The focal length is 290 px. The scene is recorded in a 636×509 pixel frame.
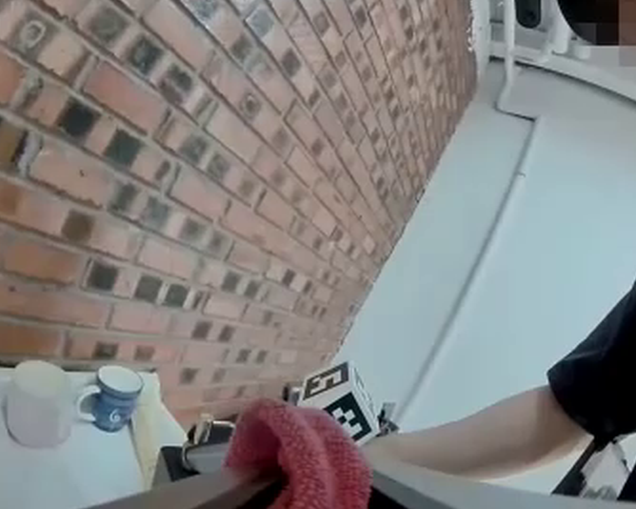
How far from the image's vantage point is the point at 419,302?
1.153 metres

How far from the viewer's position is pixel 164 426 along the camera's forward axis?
0.429 m

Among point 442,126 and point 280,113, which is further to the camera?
point 442,126

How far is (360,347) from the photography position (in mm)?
1201

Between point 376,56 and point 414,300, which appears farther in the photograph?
point 414,300

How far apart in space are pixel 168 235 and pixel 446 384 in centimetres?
105.8

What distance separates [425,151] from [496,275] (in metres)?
0.593

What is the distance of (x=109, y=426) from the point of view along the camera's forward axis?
35.7cm

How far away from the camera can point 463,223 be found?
1.181 metres

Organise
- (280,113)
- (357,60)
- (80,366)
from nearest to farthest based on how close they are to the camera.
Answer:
1. (80,366)
2. (280,113)
3. (357,60)

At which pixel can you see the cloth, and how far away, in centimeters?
(303, 506), 5.8 centimeters

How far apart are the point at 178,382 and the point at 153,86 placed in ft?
1.872

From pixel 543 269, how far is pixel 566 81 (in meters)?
1.127

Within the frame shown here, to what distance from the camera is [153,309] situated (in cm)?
49.2

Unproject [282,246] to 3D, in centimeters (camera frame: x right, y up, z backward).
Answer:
(-8.7, 2.0, -71.8)

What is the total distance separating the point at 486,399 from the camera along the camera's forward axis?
890 millimetres

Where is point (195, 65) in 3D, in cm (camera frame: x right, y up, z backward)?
(-18.8, 29.3, -40.4)

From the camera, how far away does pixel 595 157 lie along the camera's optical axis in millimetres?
983
